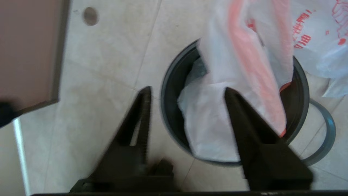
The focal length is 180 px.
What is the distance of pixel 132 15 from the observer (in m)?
0.566

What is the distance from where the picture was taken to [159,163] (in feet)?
2.140

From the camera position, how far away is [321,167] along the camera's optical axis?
1.830 feet

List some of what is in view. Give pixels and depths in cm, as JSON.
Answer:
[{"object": "printed full trash bag", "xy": [318, 35], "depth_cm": 39.3}, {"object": "bin", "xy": [168, 108], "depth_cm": 36.4}]

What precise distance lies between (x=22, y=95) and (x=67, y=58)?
19.1 centimetres

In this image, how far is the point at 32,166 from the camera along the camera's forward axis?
866 millimetres

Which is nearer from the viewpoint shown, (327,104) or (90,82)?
(327,104)

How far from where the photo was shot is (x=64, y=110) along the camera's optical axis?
0.735 metres

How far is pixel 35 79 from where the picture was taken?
1.986 feet

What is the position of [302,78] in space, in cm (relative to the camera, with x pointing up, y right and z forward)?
(3.3, 20.5, 27.6)

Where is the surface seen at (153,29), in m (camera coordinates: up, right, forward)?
(0.225, -0.067, 0.564)

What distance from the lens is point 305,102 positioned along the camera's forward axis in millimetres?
273

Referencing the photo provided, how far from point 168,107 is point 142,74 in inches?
11.19

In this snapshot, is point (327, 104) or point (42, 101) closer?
point (327, 104)

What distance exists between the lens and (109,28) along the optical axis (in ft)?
1.952

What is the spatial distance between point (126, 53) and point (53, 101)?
14.76 inches

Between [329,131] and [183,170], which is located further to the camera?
[183,170]

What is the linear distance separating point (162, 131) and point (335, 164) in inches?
22.41
